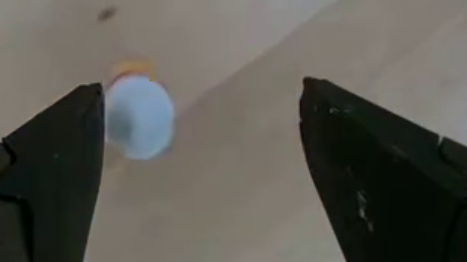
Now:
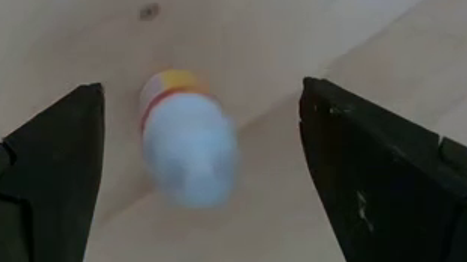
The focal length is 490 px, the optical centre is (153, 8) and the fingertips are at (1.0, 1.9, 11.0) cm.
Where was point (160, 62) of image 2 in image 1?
[117, 54]
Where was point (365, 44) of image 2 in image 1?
[287, 39]
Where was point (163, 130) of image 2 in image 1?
[117, 104]
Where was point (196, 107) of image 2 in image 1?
[144, 86]
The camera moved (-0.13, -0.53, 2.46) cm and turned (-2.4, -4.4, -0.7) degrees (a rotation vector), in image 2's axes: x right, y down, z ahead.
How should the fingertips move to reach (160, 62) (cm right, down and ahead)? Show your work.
Match in image 1: (117, 54)
Lens distortion: small
Corrected for the turn = (117, 54) rotated by (2.4, 4.4, 0.7) degrees = (154, 33)
Disparity in y = 33 - 62 = -29 px
Pixels from centre = 33 - 8 = 25 px
Depth = (focal length * move down - pixels from centre * move ahead) / disparity = (490 * (-0.53) - 25 * 2.46) / (-29) = (-259.7 - 61.5) / (-29) = -321.2 / (-29) = 11.1 cm
Right of the camera = (x - centre x) * depth / focal length = (160 - 153) * 11.1 / 490 = 0.2 cm
Down from the camera = (y - centre y) * depth / focal length = (62 - 8) * 11.1 / 490 = 1.2 cm
From the fingertips = (right, down, depth) - fingertips = (0.2, 1.2, 11.1) - (1.0, 1.9, 11.0) = (-0.8, -0.7, 0.1) cm
Would closing now pinch that exact spot? yes
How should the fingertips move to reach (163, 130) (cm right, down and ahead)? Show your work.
Match in image 1: (117, 104)
Lens distortion: small
Corrected for the turn = (117, 104) rotated by (2.4, 4.4, 0.7) degrees = (154, 82)
Disparity in y = 82 - 130 = -48 px
Pixels from centre = 82 - 8 = 74 px
Depth = (focal length * move down - pixels from centre * move ahead) / disparity = (490 * (-0.53) - 74 * 2.46) / (-48) = (-259.7 - 182.04) / (-48) = -441.74 / (-48) = 9.2 cm
Right of the camera = (x - centre x) * depth / focal length = (163 - 153) * 9.2 / 490 = 0.2 cm
Down from the camera = (y - centre y) * depth / focal length = (130 - 8) * 9.2 / 490 = 2.3 cm
From the fingertips = (right, down, depth) - fingertips = (0.2, 2.3, 9.2) - (1.0, 1.9, 11.0) = (-0.8, 0.4, -1.8) cm
Would closing now pinch that exact spot? yes
